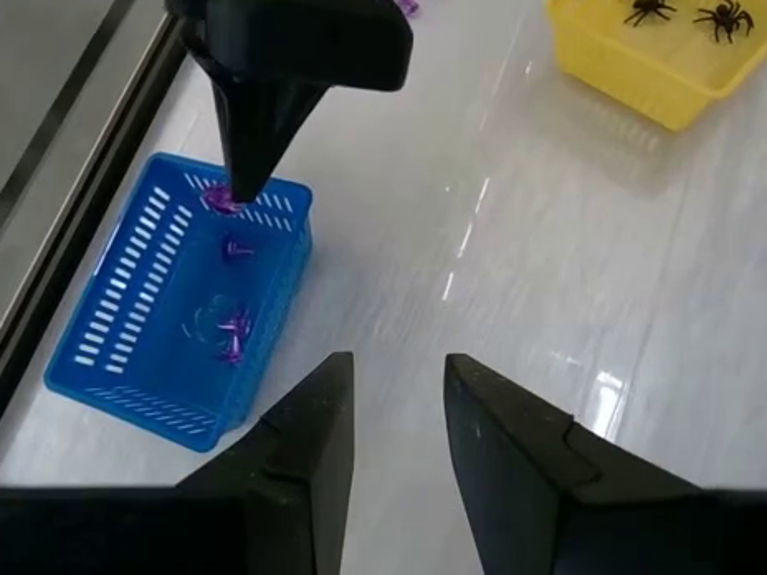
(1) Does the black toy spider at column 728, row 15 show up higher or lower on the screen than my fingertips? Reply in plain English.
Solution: In the picture, the black toy spider at column 728, row 15 appears higher than the fingertips.
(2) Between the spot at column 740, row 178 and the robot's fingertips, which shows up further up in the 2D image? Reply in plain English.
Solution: The spot at column 740, row 178 is further up in the 2D image.
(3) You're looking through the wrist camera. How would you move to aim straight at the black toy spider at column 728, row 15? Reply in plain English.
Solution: In the wrist camera view, aligning the jaws with the black toy spider at column 728, row 15 takes a move of 22.8 centimetres right and 10.0 centimetres up.
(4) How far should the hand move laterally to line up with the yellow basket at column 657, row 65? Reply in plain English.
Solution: For the fingers to line up with the yellow basket at column 657, row 65, the hand should shift 15.1 centimetres right.
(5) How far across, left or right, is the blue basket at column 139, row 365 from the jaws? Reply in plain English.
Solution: Taken left-right from the claw, the blue basket at column 139, row 365 is located 14.7 centimetres left.
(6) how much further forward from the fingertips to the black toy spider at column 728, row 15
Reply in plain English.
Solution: Depth-wise, along the approach, the black toy spider at column 728, row 15 lies in front of the fingers by 27.9 centimetres.
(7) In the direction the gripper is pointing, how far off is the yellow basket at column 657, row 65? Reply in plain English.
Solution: Measured along the approach axis, the fingertips are short of the yellow basket at column 657, row 65 by 20.7 centimetres.
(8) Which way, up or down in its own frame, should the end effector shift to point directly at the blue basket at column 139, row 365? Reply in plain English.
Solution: In gripper coordinates, pointing straight at the blue basket at column 139, row 365 requires the gripper to move down.
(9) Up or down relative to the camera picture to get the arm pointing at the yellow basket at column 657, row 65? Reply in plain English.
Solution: In the wrist camera image, pointing straight at the yellow basket at column 657, row 65 requires the gripper to move up.
